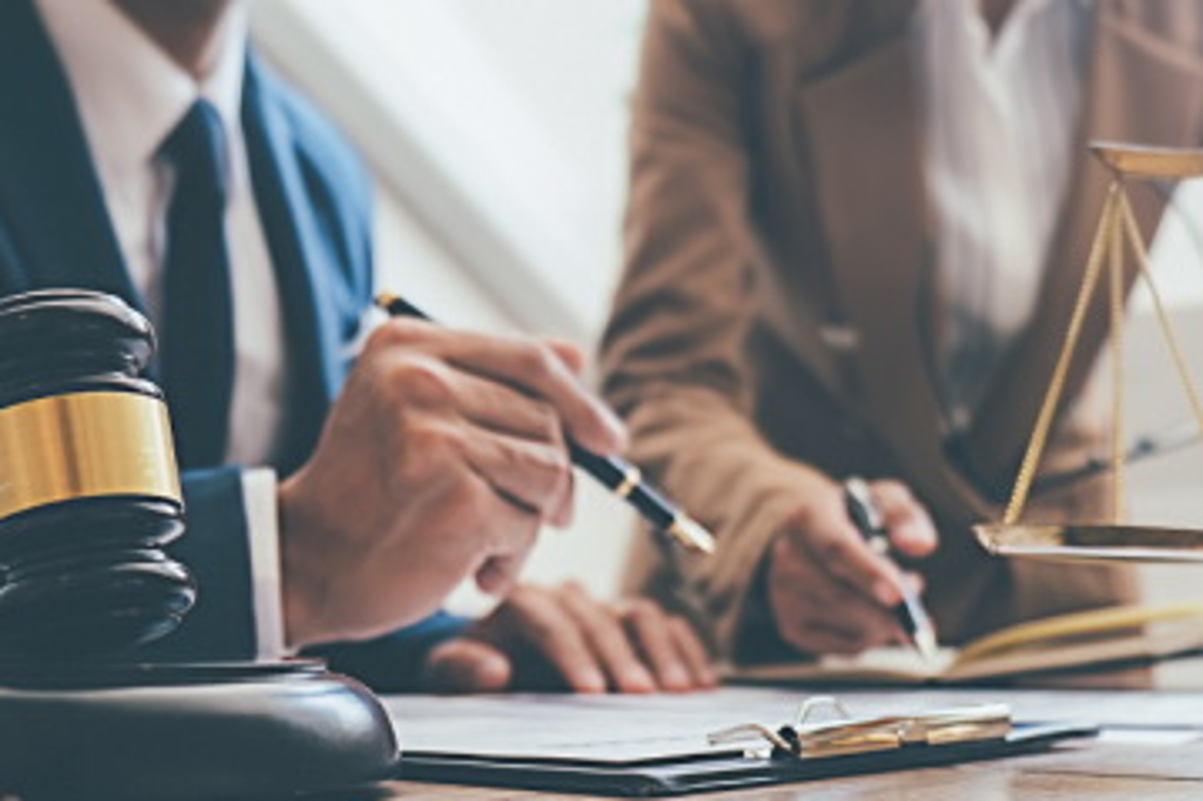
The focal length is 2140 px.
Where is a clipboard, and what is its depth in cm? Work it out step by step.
Position in the image: (769, 752)
Edge pixels: (407, 779), (1097, 732)
Size in pixels = sqrt((1097 - 407)^2 + (779 - 732)^2) = 692 px
Actual size: about 17.8 cm
Distance from the camera = focal length * actual size / size in pixels = 2140 * 17.8 / 692 = 55.0 cm
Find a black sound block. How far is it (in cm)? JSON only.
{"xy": [72, 742], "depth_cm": 46.0}
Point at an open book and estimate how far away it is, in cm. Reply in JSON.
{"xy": [1030, 651], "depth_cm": 93.6}
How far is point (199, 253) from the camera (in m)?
0.969
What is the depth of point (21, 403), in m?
0.471
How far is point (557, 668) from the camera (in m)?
0.913
